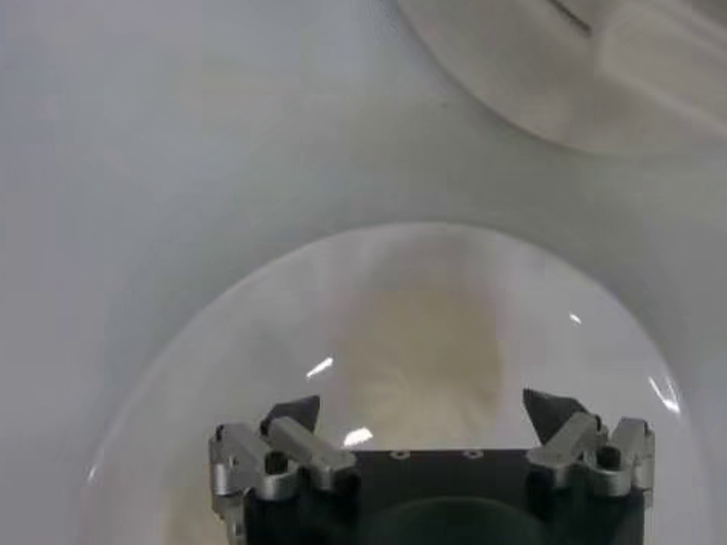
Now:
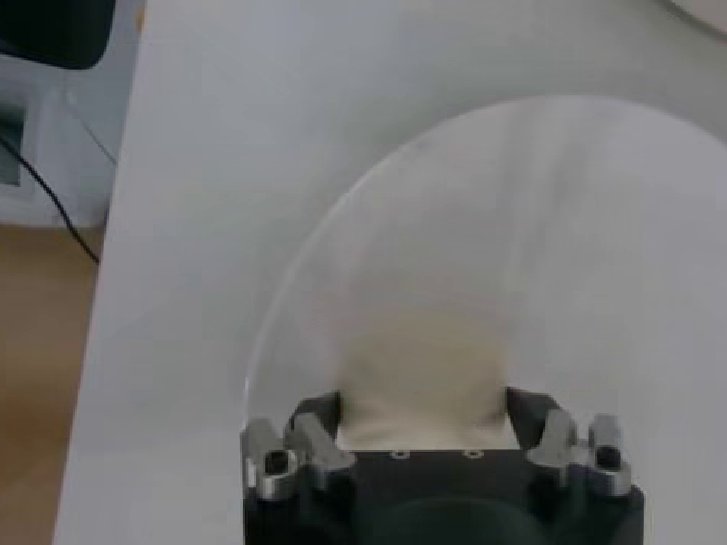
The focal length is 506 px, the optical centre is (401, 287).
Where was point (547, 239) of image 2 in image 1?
[393, 356]
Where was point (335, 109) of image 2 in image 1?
[171, 244]
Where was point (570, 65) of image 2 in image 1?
[410, 181]
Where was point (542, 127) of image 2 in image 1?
[372, 256]
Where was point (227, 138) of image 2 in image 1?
[58, 282]
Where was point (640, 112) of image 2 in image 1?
[468, 234]
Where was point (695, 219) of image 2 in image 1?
[539, 324]
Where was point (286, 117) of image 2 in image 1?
[120, 256]
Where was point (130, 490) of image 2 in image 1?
out of view
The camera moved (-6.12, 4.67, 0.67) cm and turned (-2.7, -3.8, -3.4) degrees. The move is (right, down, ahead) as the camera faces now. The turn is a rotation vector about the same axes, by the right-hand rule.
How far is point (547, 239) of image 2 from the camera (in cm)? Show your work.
Match in image 1: (393, 356)
Lens distortion: small
With the camera's turn undone = (393, 356) rotated by (2.7, 3.8, 3.4) degrees = (423, 332)
Shift in x = 423 - 547 = -124 px
Pixels from centre = 423 - 401 = 22 px
Depth = (focal length * move right - pixels from centre * move ahead) / shift = (506 * (-6.12) - 22 * 0.67) / (-124) = (-3096.72 - 14.74) / (-124) = -3111.46 / (-124) = 25.1 cm
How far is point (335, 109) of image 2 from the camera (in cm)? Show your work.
Match in image 1: (171, 244)
Lens distortion: small
With the camera's turn undone = (171, 244) rotated by (2.7, 3.8, 3.4) degrees = (213, 209)
Shift in x = 213 - 335 = -122 px
Pixels from centre = 213 - 401 = -188 px
Depth = (focal length * move right - pixels from centre * move ahead) / shift = (506 * (-6.12) - (-188) * 0.67) / (-122) = (-3096.72 - (-125.96)) / (-122) = -2970.76 / (-122) = 24.4 cm
